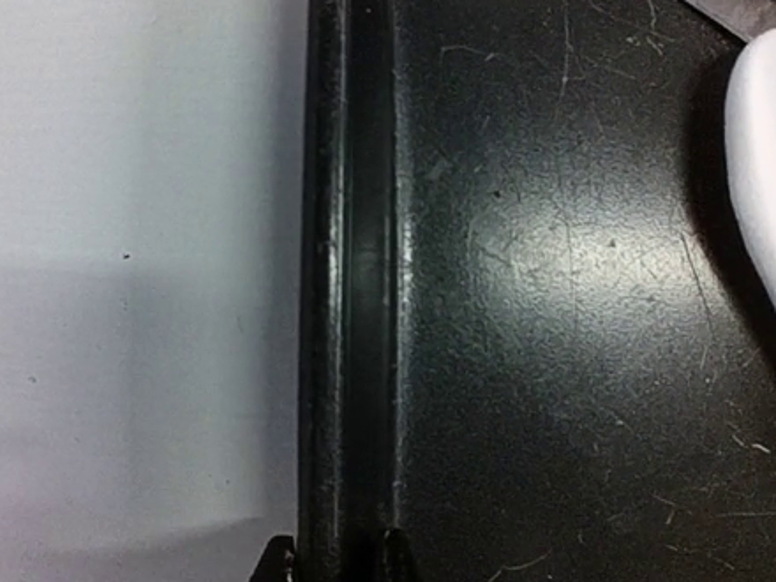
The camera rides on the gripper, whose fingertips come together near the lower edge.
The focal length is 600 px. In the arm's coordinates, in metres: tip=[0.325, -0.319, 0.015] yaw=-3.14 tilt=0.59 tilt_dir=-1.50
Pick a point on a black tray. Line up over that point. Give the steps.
Black tray: pixel (554, 385)
Spot straight below the gripper: (336, 546)
Error right in the picture ≈ 0.040 m
Error up in the picture ≈ 0.029 m
Picture right, in the arm's axes = (cos(yaw), sin(yaw)) = (cos(-3.14), sin(-3.14)) = (-1.000, -0.002)
Picture up, in the arm's axes = (-sin(yaw), cos(yaw)) = (0.002, -1.000)
Move = error right × picture right + error up × picture up = 0.040 × (-1.000, -0.002) + 0.029 × (0.002, -1.000) = (-0.040, -0.029) m
Target = tip + move = (0.325, -0.319) + (-0.040, -0.029) = (0.285, -0.348) m
Distance to move = √((-0.040)² + (-0.029)²) = 0.049 m
Lined up already (within 0.02 m)? 0.049 ≥ 0.02, so no
